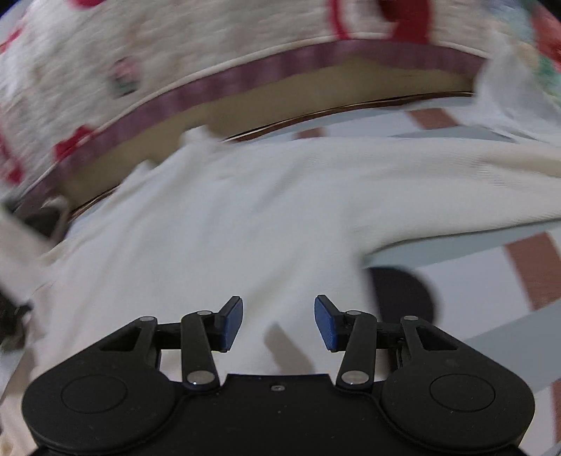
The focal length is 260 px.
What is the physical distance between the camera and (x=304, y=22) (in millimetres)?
267

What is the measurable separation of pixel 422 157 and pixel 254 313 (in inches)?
9.51

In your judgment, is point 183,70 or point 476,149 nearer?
point 476,149

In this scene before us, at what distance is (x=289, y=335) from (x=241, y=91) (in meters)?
0.349

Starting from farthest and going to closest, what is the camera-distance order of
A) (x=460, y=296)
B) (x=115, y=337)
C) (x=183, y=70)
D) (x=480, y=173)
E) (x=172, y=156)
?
1. (x=172, y=156)
2. (x=183, y=70)
3. (x=480, y=173)
4. (x=460, y=296)
5. (x=115, y=337)

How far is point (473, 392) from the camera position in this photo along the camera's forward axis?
0.042 meters

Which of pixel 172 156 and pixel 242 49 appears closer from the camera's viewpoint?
pixel 242 49

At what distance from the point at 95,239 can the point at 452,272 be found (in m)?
0.495

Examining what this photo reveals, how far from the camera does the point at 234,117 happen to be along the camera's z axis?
397mm

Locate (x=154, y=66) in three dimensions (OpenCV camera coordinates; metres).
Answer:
(-0.196, -0.281, 0.312)

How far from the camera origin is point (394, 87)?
336 mm

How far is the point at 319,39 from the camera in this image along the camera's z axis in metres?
0.285

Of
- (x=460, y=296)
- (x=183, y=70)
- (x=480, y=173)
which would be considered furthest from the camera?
(x=183, y=70)

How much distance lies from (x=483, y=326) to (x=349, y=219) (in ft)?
0.490

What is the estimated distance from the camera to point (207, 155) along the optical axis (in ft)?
1.174

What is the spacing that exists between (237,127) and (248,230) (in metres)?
0.247

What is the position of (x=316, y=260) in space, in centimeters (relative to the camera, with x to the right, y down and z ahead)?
(3.2, 1.4, 21.2)

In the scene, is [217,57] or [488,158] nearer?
[488,158]

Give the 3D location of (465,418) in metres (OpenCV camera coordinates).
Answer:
(0.040, 0.037, 0.035)

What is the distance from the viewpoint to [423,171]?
0.803ft

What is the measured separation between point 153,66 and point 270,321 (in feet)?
1.339

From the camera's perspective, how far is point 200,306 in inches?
8.72

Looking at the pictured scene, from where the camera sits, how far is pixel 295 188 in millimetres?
265
